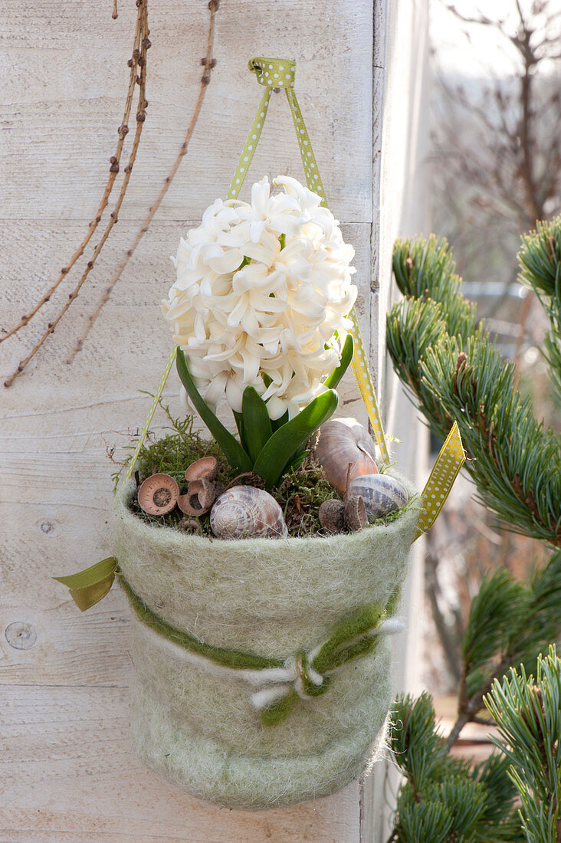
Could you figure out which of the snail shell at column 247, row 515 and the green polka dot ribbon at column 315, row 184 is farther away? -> The green polka dot ribbon
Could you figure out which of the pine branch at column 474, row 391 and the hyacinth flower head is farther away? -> The pine branch
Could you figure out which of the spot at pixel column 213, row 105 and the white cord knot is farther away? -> The spot at pixel column 213, row 105
